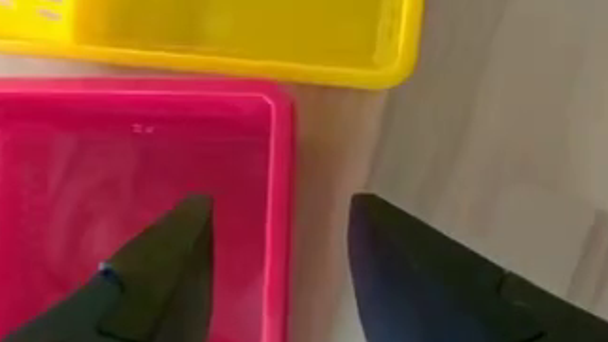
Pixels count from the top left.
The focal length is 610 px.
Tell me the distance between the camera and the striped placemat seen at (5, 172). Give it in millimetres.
striped placemat not found
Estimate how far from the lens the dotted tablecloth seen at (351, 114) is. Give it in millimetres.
dotted tablecloth not found
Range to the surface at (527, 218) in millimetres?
approximately 244 mm
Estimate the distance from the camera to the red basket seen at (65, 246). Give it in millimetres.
approximately 262 mm
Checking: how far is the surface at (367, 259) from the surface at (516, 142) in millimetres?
approximately 166 mm
